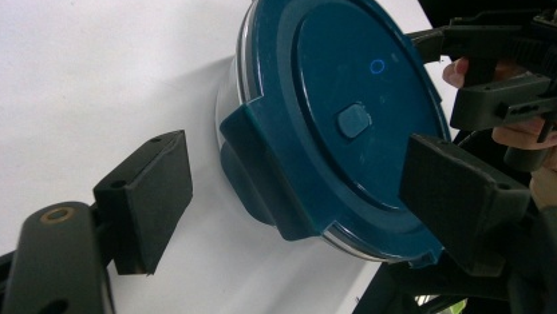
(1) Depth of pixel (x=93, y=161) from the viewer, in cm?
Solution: Roughly 11.9 centimetres from the viewpoint.
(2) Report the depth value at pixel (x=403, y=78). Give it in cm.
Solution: The camera is 16.3 centimetres from pixel (x=403, y=78).
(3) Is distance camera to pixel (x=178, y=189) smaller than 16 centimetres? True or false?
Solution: true
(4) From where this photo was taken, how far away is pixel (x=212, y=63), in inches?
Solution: It's 6.7 inches away.
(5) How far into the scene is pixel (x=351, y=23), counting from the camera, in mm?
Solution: Looks like 143 millimetres.
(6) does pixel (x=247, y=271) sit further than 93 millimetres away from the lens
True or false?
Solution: true
